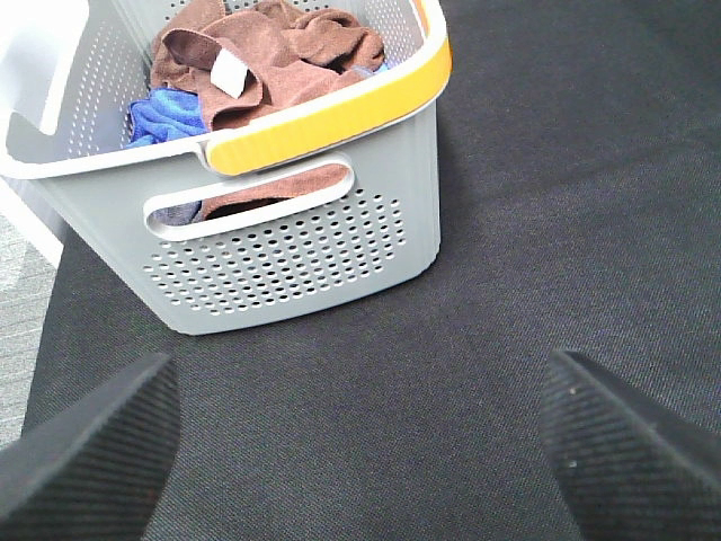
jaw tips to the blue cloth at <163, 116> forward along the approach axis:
39.9 centimetres
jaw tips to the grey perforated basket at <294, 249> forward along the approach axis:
24.1 centimetres
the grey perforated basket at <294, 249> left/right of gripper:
left
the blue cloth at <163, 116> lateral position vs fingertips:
left: 16.5 centimetres
